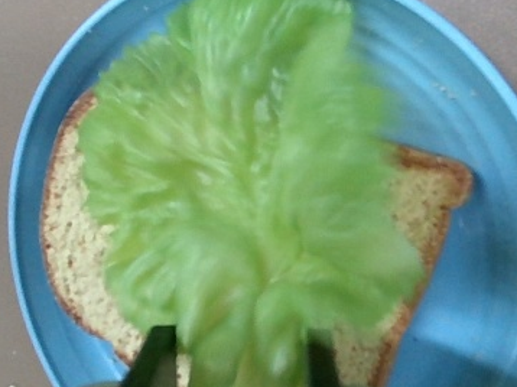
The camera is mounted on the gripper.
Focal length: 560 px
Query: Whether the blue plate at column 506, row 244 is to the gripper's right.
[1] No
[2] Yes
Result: 2
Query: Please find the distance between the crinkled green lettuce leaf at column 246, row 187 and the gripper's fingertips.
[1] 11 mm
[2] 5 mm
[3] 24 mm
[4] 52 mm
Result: 4
